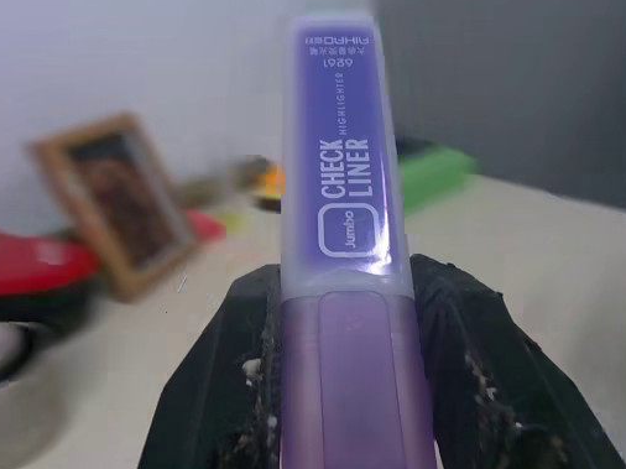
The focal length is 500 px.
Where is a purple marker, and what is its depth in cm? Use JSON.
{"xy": [356, 426], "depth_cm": 7.7}
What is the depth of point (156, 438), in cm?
6.0
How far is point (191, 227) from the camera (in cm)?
62.1
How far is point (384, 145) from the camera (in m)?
0.109
